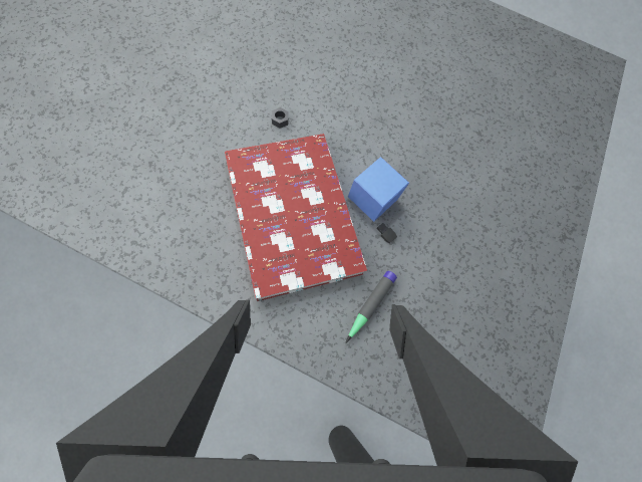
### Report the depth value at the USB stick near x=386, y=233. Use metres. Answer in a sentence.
In this image, the depth of the USB stick near x=386, y=233 is roughly 0.478 metres.

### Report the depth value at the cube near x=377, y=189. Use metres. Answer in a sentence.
In this image, the depth of the cube near x=377, y=189 is roughly 0.445 metres.

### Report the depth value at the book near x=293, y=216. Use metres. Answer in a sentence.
In this image, the depth of the book near x=293, y=216 is roughly 0.454 metres.

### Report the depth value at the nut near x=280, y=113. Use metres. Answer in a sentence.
In this image, the depth of the nut near x=280, y=113 is roughly 0.527 metres.

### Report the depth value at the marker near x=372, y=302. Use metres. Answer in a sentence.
In this image, the depth of the marker near x=372, y=302 is roughly 0.434 metres.

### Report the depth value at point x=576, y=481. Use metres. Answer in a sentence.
In this image, the depth of point x=576, y=481 is roughly 1.184 metres.

